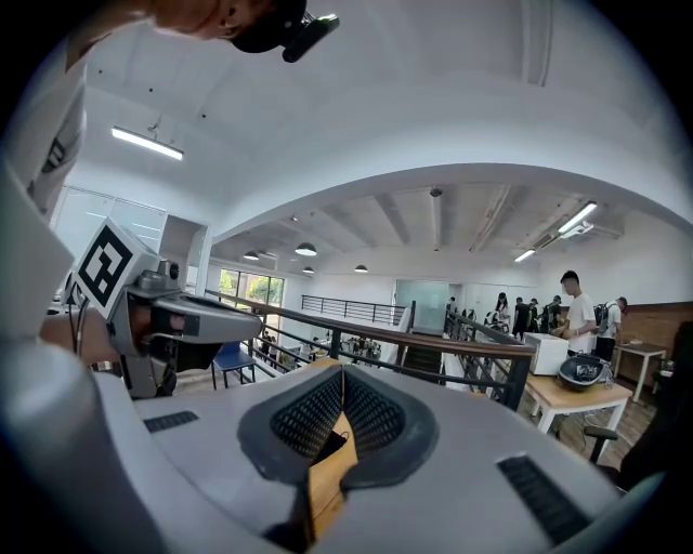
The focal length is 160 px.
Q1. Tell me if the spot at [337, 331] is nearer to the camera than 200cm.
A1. Yep

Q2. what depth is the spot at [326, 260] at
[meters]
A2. Depth: 7.281m.

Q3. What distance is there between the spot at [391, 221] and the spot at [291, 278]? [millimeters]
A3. It comes to 4713mm.

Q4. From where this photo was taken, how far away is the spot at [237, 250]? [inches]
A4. Looks like 201.2in.

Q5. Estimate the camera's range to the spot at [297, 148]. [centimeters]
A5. Maybe 177.0cm.

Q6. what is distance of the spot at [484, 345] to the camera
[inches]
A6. Estimated at 28.2in.

